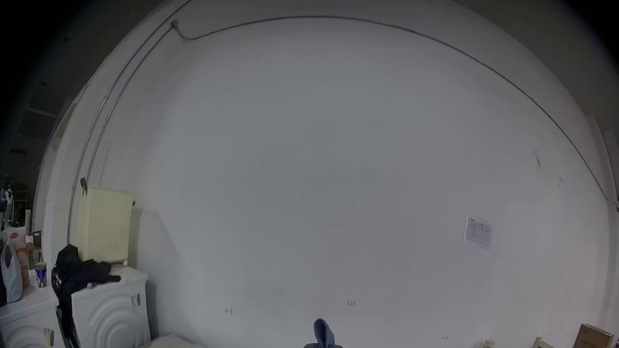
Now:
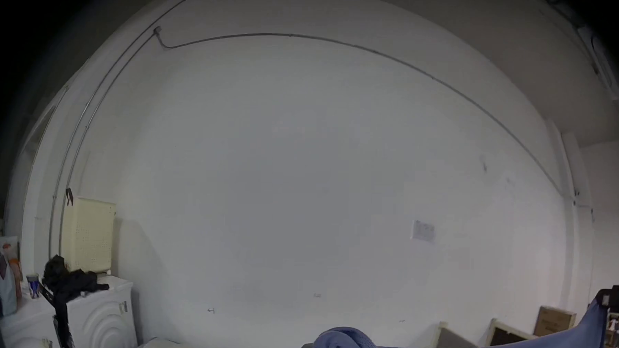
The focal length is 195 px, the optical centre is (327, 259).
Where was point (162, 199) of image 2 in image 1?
[181, 188]
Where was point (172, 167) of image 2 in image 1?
[193, 154]
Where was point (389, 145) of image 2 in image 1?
[437, 129]
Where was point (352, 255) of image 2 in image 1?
[394, 257]
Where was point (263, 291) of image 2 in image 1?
[287, 294]
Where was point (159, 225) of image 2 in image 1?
[178, 215]
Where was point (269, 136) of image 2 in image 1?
[298, 117]
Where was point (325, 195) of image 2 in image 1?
[364, 183]
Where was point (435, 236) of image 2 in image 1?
[489, 239]
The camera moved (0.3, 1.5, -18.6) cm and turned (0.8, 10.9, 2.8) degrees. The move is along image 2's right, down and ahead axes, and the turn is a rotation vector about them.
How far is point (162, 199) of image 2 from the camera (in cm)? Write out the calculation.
In image 1: (181, 188)
Lens distortion: too large to triangulate
Depth: about 93.4 cm
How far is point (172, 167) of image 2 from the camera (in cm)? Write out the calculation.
In image 1: (193, 154)
Lens distortion: too large to triangulate
Depth: about 92.5 cm
